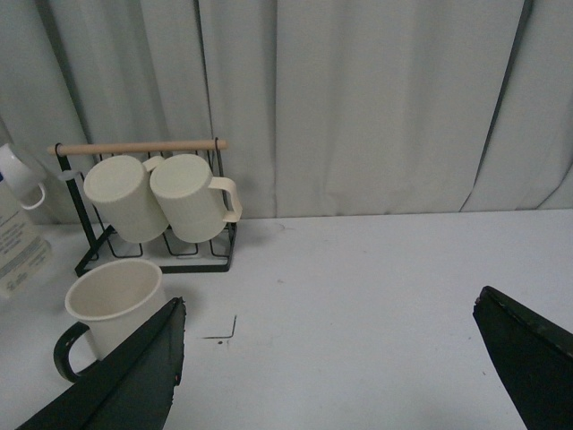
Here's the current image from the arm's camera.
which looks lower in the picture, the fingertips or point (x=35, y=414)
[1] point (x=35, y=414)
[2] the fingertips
1
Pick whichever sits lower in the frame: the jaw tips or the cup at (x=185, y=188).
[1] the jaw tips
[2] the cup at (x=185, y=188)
1
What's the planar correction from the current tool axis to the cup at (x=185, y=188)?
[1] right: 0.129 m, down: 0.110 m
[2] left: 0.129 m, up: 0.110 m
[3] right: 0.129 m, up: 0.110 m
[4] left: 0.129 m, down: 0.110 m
4
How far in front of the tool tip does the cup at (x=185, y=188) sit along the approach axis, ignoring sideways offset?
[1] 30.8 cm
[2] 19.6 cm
1
